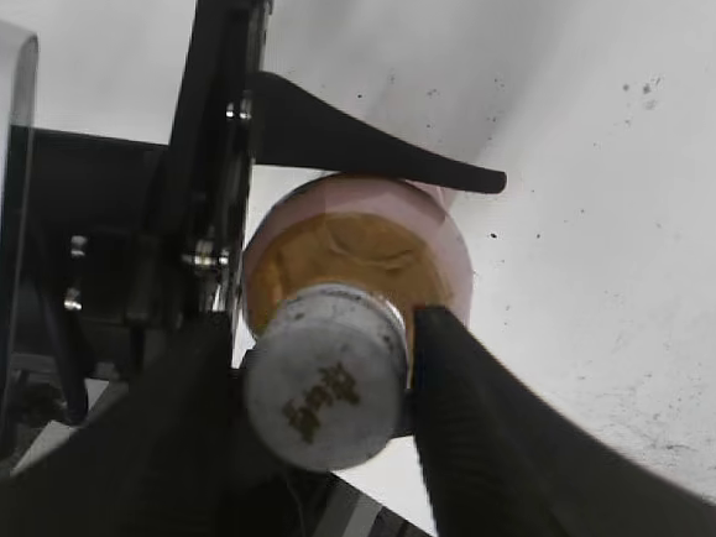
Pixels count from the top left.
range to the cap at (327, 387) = 4.2 inches
